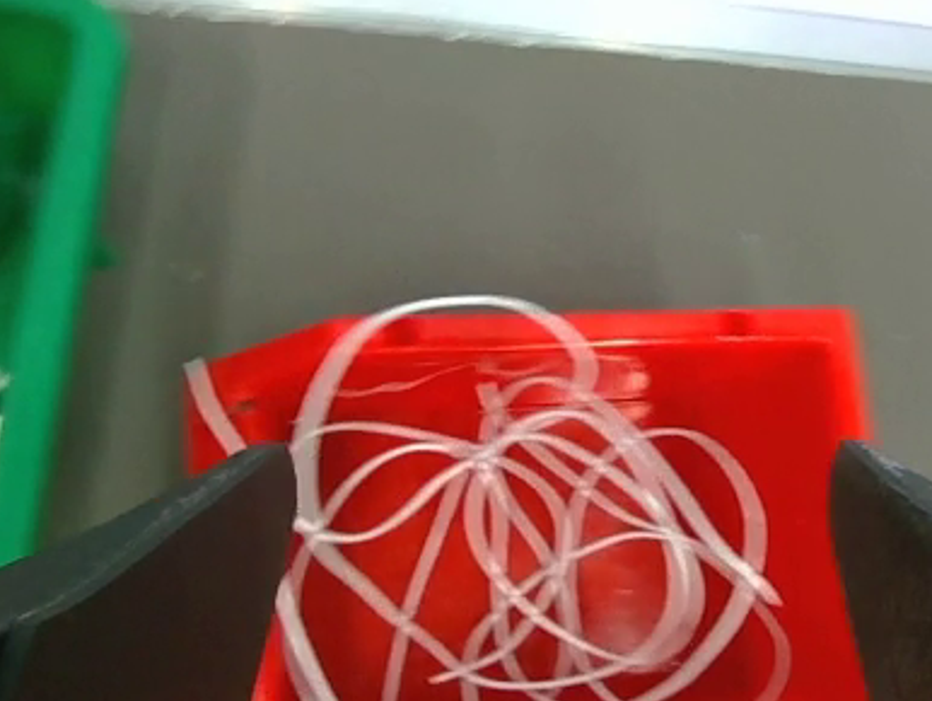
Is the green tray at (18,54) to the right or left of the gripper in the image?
left
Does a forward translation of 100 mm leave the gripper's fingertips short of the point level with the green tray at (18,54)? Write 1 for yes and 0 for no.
1
